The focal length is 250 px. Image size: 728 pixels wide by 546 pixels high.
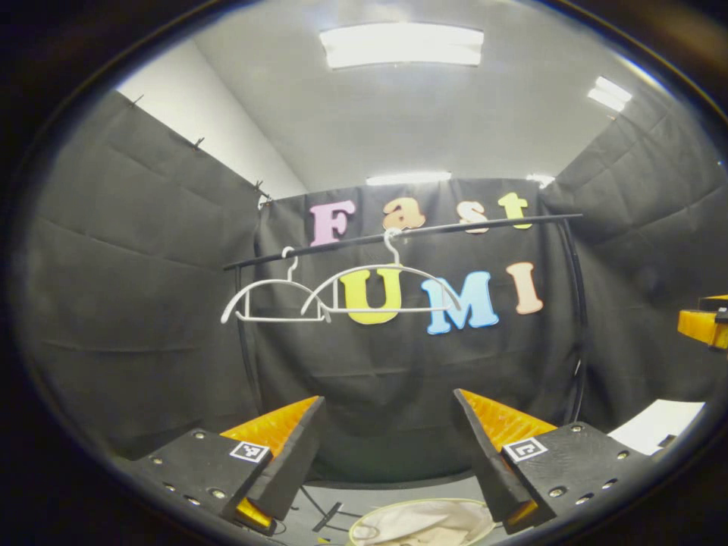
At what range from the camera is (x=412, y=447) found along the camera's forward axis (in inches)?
35.44

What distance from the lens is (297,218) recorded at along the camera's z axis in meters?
1.474

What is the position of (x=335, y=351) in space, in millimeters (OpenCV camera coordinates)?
(-153, 458, 1189)

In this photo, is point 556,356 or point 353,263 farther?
point 353,263

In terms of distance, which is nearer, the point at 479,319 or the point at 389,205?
the point at 479,319

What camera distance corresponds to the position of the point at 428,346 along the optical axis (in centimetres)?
109.0

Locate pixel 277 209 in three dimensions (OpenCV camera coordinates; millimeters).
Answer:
(-588, -482, 1520)

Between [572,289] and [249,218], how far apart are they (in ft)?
6.472

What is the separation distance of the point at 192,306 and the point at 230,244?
0.498 meters

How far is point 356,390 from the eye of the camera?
1104 millimetres

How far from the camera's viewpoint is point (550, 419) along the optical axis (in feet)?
2.232

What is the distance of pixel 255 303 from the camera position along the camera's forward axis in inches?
50.91

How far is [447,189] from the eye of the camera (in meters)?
1.393

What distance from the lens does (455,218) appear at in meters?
1.324

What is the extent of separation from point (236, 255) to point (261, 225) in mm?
322

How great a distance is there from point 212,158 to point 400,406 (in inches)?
75.20
